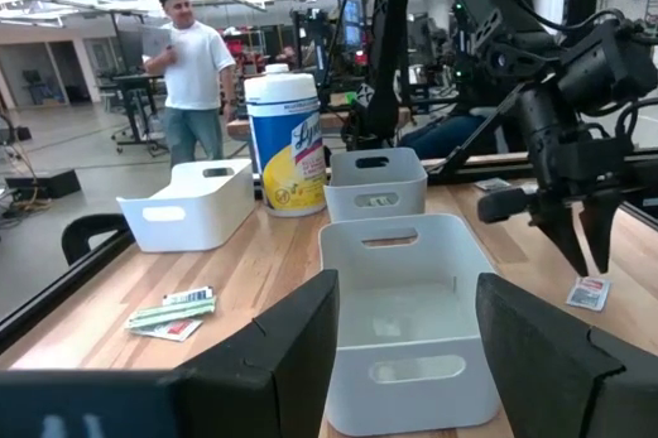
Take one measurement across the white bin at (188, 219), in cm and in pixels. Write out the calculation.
Actual size ≈ 21.3 cm
Edge pixels: (122, 212), (254, 202)
Size in the image = sqrt((254 - 122)^2 + (212 - 202)^2) = 132 px
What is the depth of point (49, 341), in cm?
42.0
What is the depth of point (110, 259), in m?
0.59
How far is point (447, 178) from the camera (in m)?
0.82
